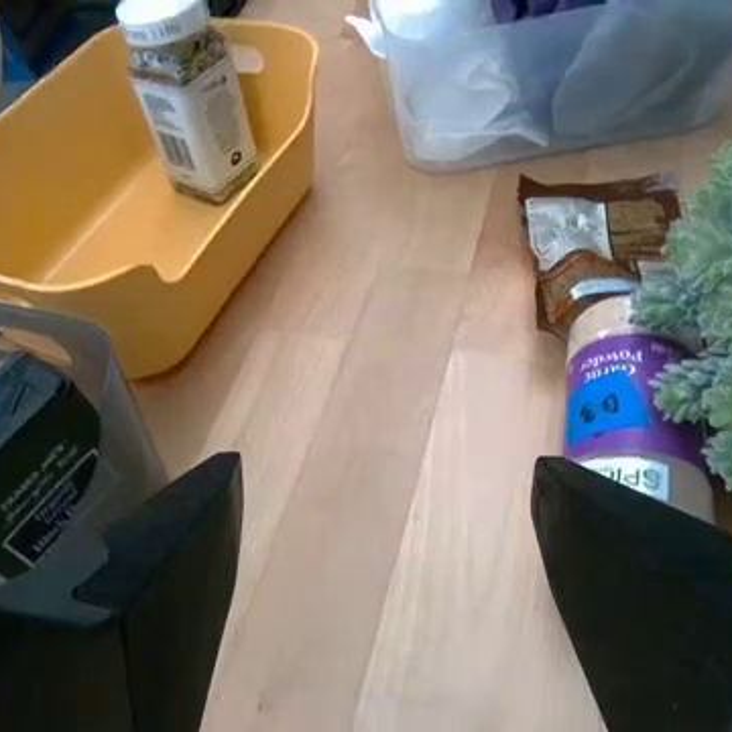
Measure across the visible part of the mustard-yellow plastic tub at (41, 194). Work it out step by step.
Actual span ≈ 15.4 cm
Opposite edges: (30, 89), (260, 253)
Span in pixels = √((260 − 30)² + (253 − 89)²) = 282 px
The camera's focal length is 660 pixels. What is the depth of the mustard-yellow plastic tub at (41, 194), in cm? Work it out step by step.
Depth = focal length × actual span / span in pixels = 660 × 15.4 / 282 = 36.0 cm
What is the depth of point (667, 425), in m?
0.209
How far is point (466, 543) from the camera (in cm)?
24.5
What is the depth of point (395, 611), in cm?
23.5
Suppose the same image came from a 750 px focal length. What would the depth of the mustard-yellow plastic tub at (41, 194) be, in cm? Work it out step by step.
Depth = focal length × actual span / span in pixels = 750 × 15.4 / 282 = 41.0 cm
